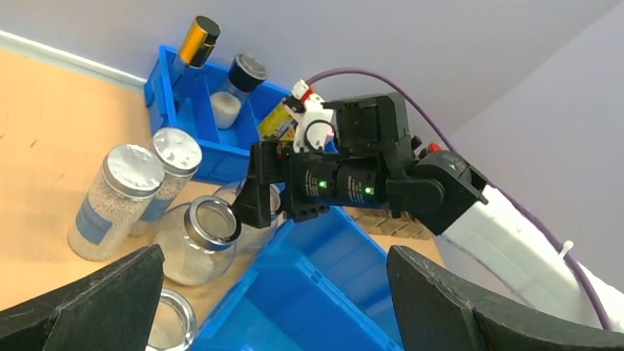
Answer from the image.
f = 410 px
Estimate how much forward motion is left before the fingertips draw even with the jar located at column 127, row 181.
The approach depth from the fingertips to the jar located at column 127, row 181 is about 7.1 inches.
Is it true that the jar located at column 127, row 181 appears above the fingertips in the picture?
Yes.
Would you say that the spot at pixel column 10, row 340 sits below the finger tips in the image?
Yes.
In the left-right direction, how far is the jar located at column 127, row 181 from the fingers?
The side offset from the fingertips to the jar located at column 127, row 181 works out to 5.7 inches to the left.
